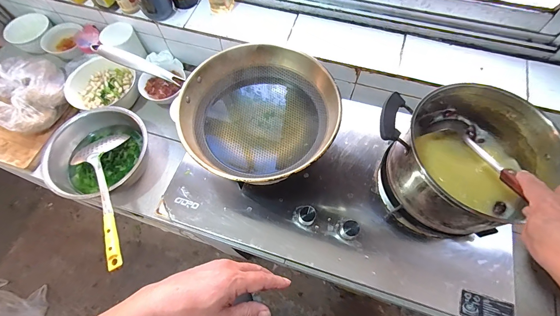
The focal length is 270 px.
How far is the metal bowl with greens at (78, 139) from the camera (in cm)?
70.5
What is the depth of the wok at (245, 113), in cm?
57.3
